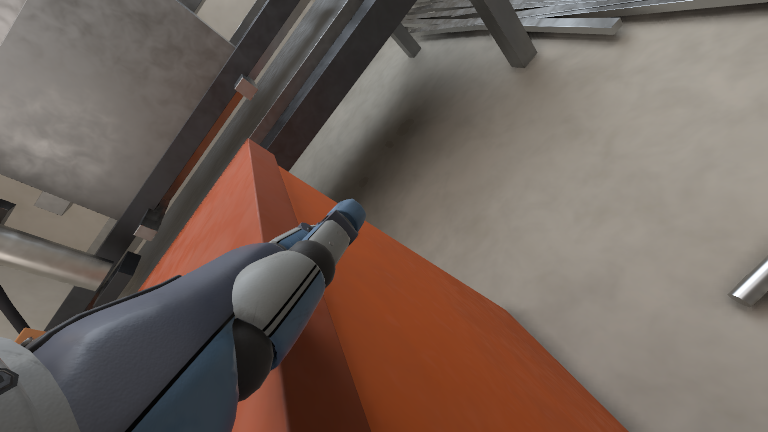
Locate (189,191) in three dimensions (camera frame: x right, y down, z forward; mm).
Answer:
(-1133, -143, 1872)

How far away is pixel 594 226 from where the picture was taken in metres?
0.968

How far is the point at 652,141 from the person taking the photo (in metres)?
0.967

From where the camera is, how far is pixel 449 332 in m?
0.422

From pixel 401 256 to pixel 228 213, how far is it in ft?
1.113

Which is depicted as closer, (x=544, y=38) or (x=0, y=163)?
(x=0, y=163)

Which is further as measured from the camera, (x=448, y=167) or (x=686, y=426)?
(x=448, y=167)

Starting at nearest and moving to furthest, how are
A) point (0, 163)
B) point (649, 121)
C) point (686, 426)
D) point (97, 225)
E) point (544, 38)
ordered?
point (686, 426) → point (649, 121) → point (0, 163) → point (544, 38) → point (97, 225)

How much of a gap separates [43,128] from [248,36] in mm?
769

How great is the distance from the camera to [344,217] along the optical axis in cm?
13.8

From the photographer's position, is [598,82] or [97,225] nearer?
[598,82]

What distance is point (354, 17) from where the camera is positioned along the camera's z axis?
49.32 inches

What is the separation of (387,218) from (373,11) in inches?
36.95

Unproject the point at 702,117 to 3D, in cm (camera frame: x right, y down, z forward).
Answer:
(89.6, -27.7, 90.4)

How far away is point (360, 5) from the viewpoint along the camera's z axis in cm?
127.3

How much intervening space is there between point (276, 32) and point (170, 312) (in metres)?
1.388

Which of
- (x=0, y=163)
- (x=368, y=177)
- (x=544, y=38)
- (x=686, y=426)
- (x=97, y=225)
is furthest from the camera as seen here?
(x=97, y=225)

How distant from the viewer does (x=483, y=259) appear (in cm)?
118.4

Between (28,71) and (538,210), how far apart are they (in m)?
1.743

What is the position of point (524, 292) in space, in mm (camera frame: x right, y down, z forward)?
(446, 243, 1021)

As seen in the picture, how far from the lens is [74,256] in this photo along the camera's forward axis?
1.133 meters

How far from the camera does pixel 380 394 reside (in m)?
0.209

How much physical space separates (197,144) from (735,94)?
5.702ft
